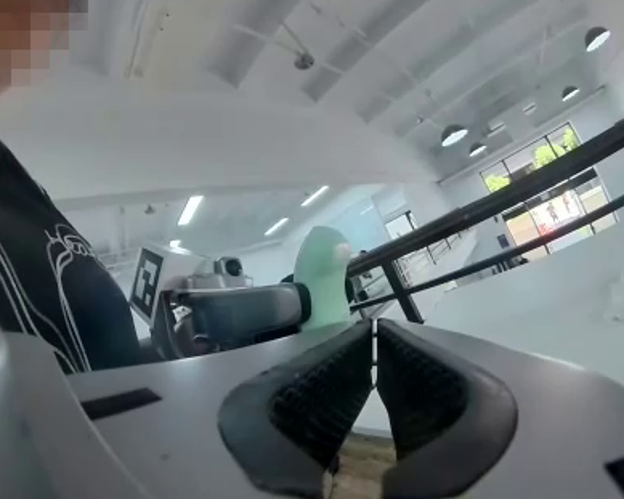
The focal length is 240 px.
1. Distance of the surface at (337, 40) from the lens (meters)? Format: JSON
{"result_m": 2.816}
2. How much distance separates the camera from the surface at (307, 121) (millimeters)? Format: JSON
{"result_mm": 3777}
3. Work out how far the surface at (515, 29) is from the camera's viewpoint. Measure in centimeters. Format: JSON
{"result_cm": 240.4}
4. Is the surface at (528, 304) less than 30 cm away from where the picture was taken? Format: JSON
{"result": false}
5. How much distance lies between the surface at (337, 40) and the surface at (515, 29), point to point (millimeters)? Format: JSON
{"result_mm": 3758}
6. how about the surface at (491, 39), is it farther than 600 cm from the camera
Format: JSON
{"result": false}
